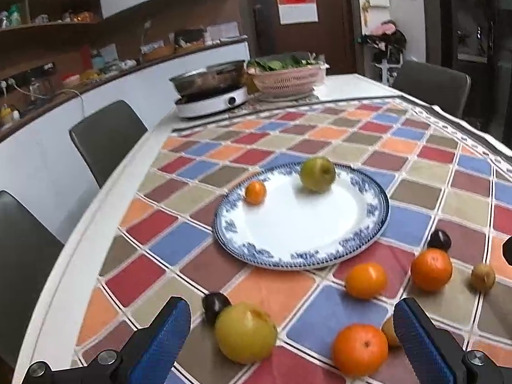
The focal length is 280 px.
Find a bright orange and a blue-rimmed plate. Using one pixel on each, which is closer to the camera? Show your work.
Bright orange: at (359, 351), depth: about 17.4 cm
Blue-rimmed plate: at (298, 230), depth: about 32.8 cm
Depths: 17.4 < 32.8
Closer: bright orange
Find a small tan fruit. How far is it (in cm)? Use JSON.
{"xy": [483, 275], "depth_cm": 21.5}
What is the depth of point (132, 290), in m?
0.282
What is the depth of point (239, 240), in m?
0.315
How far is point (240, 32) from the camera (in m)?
1.783
